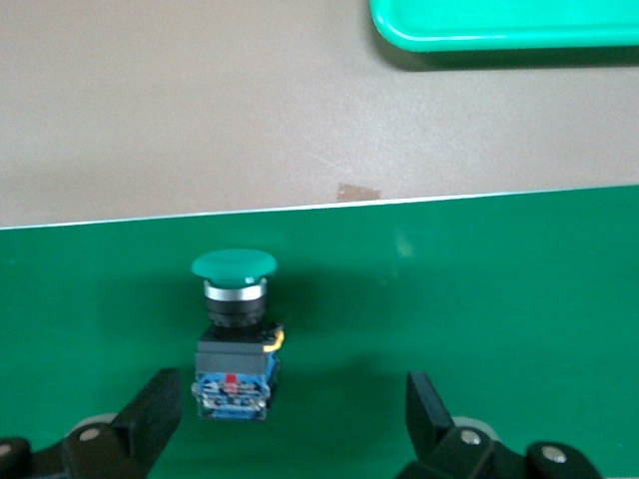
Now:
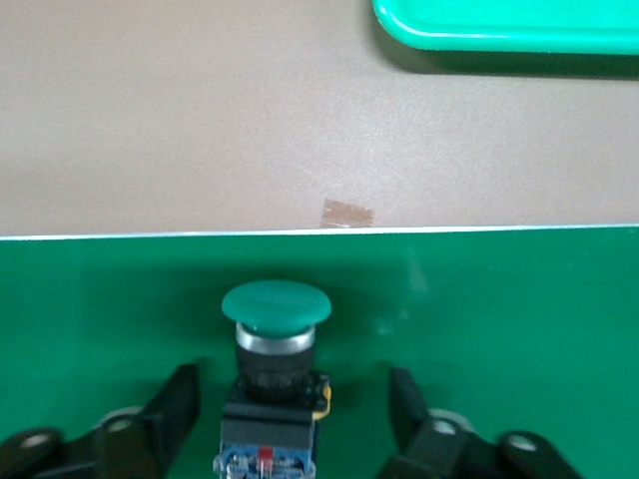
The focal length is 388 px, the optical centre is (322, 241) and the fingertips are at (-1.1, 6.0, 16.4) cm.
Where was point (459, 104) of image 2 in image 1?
[450, 96]
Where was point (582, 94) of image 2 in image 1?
[558, 81]
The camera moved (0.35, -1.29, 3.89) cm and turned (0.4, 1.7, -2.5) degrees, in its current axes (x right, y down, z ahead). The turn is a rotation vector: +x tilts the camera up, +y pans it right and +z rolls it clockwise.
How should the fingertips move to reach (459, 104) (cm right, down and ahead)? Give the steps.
Match in image 1: (450, 96)
Lens distortion: small
Corrected for the turn = (450, 96) rotated by (-0.4, -1.7, 2.5) degrees = (443, 106)
Disparity in x = 443 - 459 = -16 px
Pixels from centre = 443 - 322 = 121 px
Depth = (focal length * move right - pixels from centre * move ahead) / disparity = (388 * 0.35 - 121 * 3.89) / (-16) = (135.8 - 470.69) / (-16) = -334.89 / (-16) = 20.9 cm
Right of the camera = (x - centre x) * depth / focal length = (459 - 322) * 20.9 / 388 = 7.4 cm
Down from the camera = (y - centre y) * depth / focal length = (104 - 241) * 20.9 / 388 = -7.4 cm
Offset = (right, down, depth) - fingertips = (7.4, -7.4, 20.9) - (-1.1, 6.0, 16.4) = (8.5, -13.4, 4.5) cm
Between the fingers? no
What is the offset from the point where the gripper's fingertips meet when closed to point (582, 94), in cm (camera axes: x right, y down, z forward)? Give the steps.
Match in image 1: (558, 81)
Lens distortion: small
Corrected for the turn = (558, 81) rotated by (-0.4, -1.7, 2.5) degrees = (548, 97)
Disparity in x = 548 - 582 = -34 px
Pixels from centre = 548 - 322 = 226 px
Depth = (focal length * move right - pixels from centre * move ahead) / disparity = (388 * 0.35 - 226 * 3.89) / (-34) = (135.8 - 879.14) / (-34) = -743.34 / (-34) = 21.9 cm
Right of the camera ~ 14.9 cm
Down from the camera ~ -8.4 cm
Offset = (right, down, depth) - fingertips = (14.9, -8.4, 21.9) - (-1.1, 6.0, 16.4) = (16.0, -14.4, 5.5) cm
Between the fingers? no
